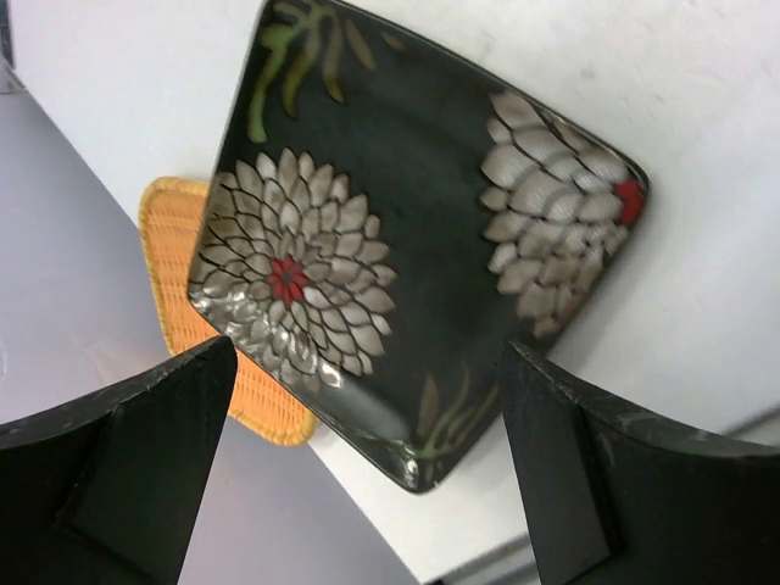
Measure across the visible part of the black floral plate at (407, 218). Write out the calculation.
Actual size ≈ 19.5 cm
Edge pixels: (227, 131), (549, 346)
Size in the image = √((549 − 227)² + (346 − 131)²) = 387 px
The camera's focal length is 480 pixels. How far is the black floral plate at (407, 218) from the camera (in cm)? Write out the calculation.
Depth = focal length × actual size ÷ size in the image = 480 × 19.5 ÷ 387 = 24.2 cm
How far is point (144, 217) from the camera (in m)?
0.38
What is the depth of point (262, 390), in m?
0.36
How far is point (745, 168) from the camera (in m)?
0.16
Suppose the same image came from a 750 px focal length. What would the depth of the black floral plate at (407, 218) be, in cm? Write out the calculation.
Depth = focal length × actual size ÷ size in the image = 750 × 19.5 ÷ 387 = 37.8 cm
